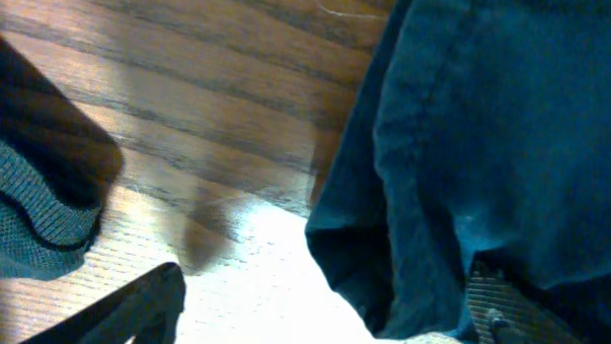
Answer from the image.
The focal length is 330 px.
What is the up/down distance the TCP must travel in the tool frame to align with the denim seen at [489, 167]? Spell it out.
up by four centimetres
What left-right shift would put the TCP in line with the denim seen at [489, 167]? Spell it out.
right by four centimetres
What's the range from the camera to the denim seen at [489, 167]? Spell it out.
eight centimetres
